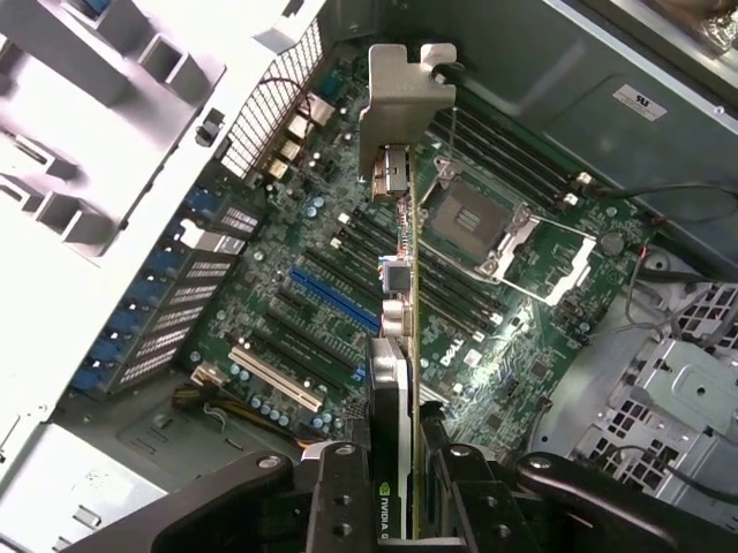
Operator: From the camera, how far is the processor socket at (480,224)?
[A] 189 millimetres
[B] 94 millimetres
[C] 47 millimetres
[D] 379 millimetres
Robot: D
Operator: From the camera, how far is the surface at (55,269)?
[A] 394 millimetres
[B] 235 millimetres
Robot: A
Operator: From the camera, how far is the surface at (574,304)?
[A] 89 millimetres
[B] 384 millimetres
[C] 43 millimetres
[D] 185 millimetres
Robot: B
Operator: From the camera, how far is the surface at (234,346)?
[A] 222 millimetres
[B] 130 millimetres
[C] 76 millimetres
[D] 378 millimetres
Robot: D
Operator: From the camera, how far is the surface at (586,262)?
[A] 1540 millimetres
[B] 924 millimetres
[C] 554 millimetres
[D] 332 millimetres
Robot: D
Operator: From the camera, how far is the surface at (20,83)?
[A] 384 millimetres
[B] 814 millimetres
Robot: A
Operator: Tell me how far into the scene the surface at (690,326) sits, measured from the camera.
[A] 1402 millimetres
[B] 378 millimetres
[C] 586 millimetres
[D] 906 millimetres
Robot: B
